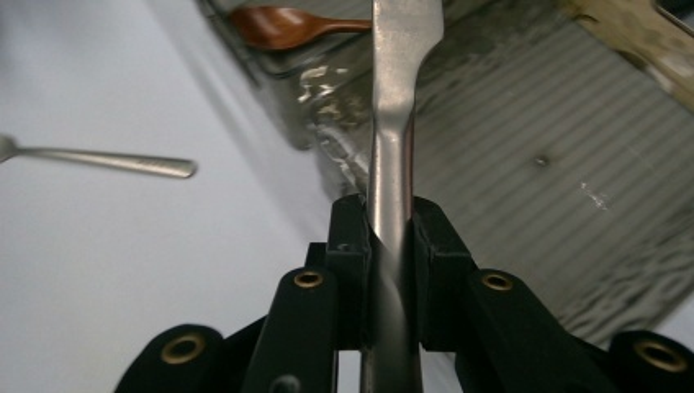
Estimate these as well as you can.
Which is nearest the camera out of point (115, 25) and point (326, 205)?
Point (326, 205)

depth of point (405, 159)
Roughly 10.2 cm

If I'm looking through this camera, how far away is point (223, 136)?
Roughly 24.7 cm

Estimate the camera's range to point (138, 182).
Roughly 23.6 cm

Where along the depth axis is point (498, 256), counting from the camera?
Roughly 21.0 cm

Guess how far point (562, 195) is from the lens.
Roughly 22.4 cm

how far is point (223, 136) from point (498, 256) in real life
Roughly 19.5 cm

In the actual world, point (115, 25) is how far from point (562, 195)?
Roughly 36.3 cm

